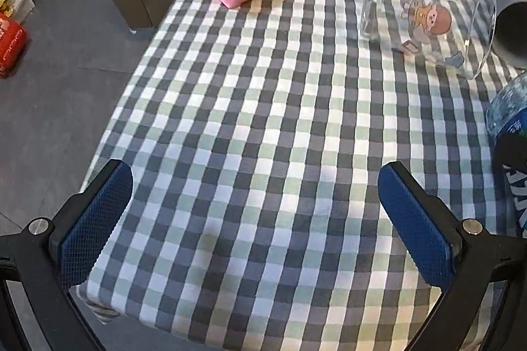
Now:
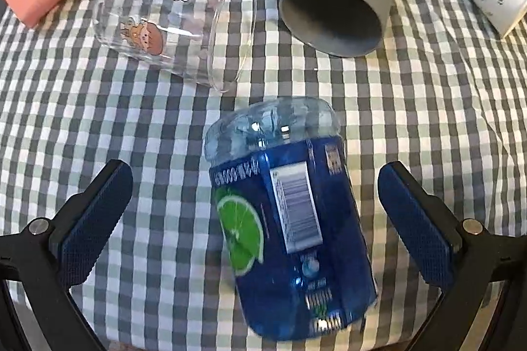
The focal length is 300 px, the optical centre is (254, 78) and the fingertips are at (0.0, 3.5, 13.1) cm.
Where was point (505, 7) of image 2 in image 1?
out of view
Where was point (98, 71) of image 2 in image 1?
[341, 55]
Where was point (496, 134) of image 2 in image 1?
out of view
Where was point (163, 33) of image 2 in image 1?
[450, 15]
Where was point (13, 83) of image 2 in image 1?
[214, 56]
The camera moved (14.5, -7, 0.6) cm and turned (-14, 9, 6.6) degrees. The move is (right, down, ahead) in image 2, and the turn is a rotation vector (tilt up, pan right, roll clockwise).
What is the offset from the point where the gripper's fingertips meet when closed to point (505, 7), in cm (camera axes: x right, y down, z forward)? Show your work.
Match in image 1: out of view, so can't triangulate
Depth by eye ≈ 19.0 cm
Right of the camera ≈ 22.1 cm
Down from the camera ≈ -6.3 cm
Offset = (right, down, depth) − fingertips = (22.1, -6.3, 19.0) − (0.0, 3.5, 13.1) = (22.1, -9.8, 5.9) cm
Between the fingers? no
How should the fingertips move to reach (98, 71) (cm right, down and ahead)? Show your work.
Match in image 1: (341, 55)
Lens distortion: too large to triangulate
Depth by eye ≈ 20.9 cm
Right of the camera ≈ -12.0 cm
Down from the camera ≈ -0.6 cm
Offset = (right, down, depth) − fingertips = (-12.0, -0.6, 20.9) − (0.0, 3.5, 13.1) = (-12.0, -4.1, 7.8) cm
Between the fingers? no
